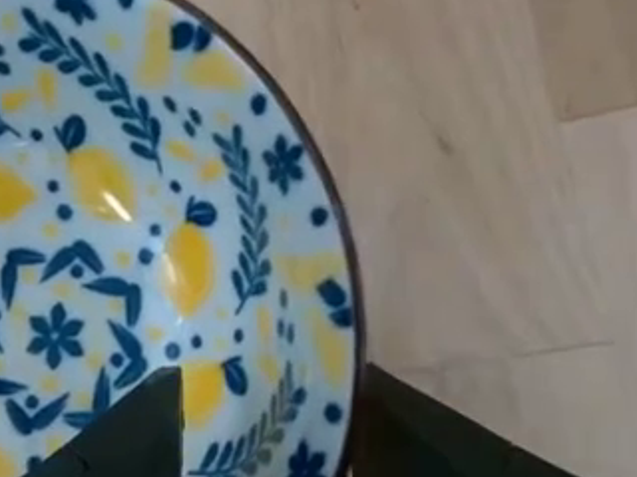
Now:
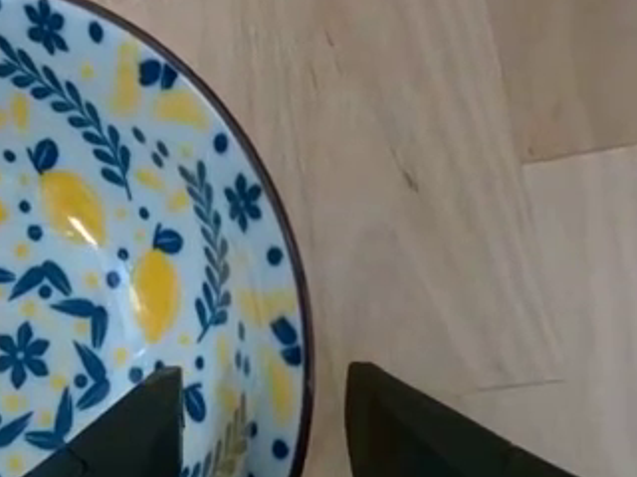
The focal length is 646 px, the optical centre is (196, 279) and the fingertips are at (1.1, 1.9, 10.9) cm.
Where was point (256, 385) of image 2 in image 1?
[302, 352]
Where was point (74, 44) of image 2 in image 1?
[102, 12]
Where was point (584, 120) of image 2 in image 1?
[623, 74]
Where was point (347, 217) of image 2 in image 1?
[379, 183]
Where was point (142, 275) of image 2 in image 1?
[175, 249]
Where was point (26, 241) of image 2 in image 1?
[56, 221]
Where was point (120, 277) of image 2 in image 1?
[153, 253]
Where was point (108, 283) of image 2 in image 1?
[141, 260]
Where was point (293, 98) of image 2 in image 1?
[319, 65]
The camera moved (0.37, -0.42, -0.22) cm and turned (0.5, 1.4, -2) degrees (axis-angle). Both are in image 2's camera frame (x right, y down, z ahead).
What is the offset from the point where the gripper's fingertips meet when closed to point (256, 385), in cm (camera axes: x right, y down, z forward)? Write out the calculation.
In image 1: (302, 352)
Lens distortion: small
With the camera's turn undone = (302, 352) rotated by (-0.5, -1.4, 2) degrees = (283, 361)
Parallax in x = 283 - 256 = 27 px
Pixels from centre = 283 - 196 = 87 px
Depth = (focal length · move right - pixels from centre · move ahead) / parallax = (646 · 0.37 - 87 · (-0.22)) / 27 = (239.02 - (-19.14)) / 27 = 258.16 / 27 = 9.6 cm
Right of the camera = (x - centre x) · depth / focal length = (256 - 196) · 9.6 / 646 = 0.9 cm
Down from the camera = (y - centre y) · depth / focal length = (385 - 279) · 9.6 / 646 = 1.6 cm
From the fingertips = (right, down, depth) - fingertips = (0.9, 1.6, 9.6) - (1.1, 1.9, 10.9) = (-0.2, -0.3, -1.3) cm
Between the fingers? yes
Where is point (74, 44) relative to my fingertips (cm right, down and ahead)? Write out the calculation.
In image 1: (102, 12)
Lens distortion: small
With the camera's turn undone = (102, 12) rotated by (-0.5, -1.4, 2) degrees = (95, 14)
Parallax in y = 14 - 44 = -30 px
Pixels from centre = 14 - 279 = -265 px
Depth = (focal length · move down - pixels from centre · move ahead) / parallax = (646 · (-0.42) - (-265) · (-0.22)) / (-30) = (-271.32 - 58.3) / (-30) = -329.62 / (-30) = 11.0 cm
Right of the camera = (x - centre x) · depth / focal length = (74 - 196) · 11.0 / 646 = -2.1 cm
Down from the camera = (y - centre y) · depth / focal length = (44 - 279) · 11.0 / 646 = -4.0 cm
From the fingertips = (right, down, depth) - fingertips = (-2.1, -4.0, 11.0) - (1.1, 1.9, 10.9) = (-3.2, -5.9, 0.1) cm
Between the fingers? no
